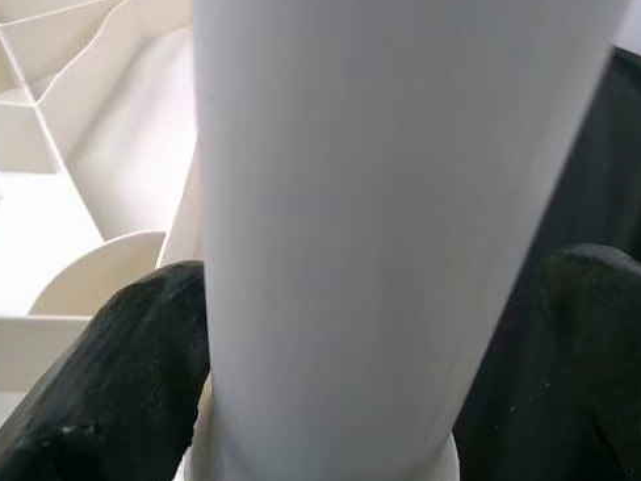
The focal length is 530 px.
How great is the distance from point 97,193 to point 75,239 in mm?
31

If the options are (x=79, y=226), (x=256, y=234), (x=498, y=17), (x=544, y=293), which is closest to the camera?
(x=498, y=17)

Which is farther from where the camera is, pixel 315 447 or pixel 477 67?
pixel 315 447

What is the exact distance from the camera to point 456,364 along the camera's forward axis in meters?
0.06

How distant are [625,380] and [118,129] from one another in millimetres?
277

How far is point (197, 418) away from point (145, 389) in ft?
0.05

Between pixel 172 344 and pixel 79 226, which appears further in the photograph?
pixel 79 226

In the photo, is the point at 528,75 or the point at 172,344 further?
the point at 172,344

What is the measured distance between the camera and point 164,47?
0.38m

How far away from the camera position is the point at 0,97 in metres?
0.31

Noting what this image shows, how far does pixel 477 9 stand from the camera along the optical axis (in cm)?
3.4

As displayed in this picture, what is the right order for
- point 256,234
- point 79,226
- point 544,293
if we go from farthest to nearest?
point 79,226
point 544,293
point 256,234

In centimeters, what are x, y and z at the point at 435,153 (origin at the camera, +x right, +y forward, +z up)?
(1.0, 4.3, 0.7)

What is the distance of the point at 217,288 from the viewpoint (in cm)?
6.4

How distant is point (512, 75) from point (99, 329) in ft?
0.19

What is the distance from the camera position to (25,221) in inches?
8.96

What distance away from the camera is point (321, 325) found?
0.06 m

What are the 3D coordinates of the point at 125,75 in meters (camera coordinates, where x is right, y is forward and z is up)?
(-0.125, 0.340, 0.106)

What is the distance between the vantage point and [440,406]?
0.216 feet

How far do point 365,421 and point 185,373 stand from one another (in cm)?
2.6

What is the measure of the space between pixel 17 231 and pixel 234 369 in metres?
0.20

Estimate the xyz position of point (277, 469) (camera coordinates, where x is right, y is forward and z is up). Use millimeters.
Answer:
(-5, 69, -29)

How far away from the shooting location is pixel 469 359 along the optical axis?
0.07m
